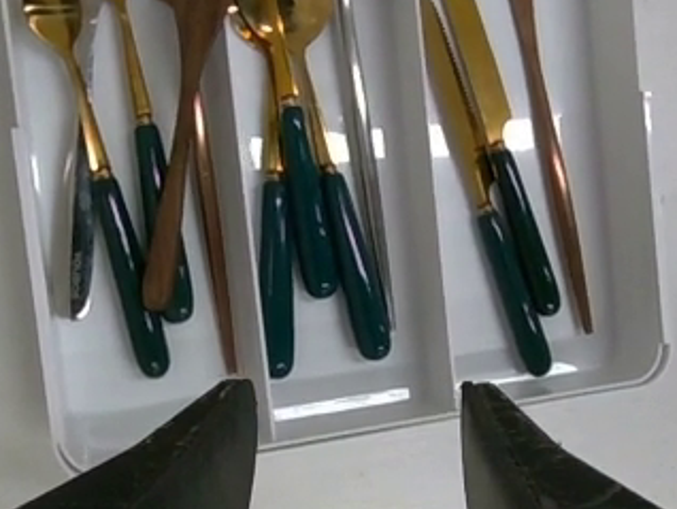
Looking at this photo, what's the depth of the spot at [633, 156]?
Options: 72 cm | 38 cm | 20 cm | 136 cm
38 cm
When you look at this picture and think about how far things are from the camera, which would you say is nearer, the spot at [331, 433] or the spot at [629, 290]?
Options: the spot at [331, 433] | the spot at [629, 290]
the spot at [331, 433]
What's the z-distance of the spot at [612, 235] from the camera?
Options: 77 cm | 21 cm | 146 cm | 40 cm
40 cm
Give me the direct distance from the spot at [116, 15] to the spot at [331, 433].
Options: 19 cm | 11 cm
19 cm
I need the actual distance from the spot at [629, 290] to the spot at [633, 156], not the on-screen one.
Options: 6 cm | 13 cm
6 cm
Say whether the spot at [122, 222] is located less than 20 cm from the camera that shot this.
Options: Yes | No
No
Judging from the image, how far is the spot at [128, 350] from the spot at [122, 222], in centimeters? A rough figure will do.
5 cm
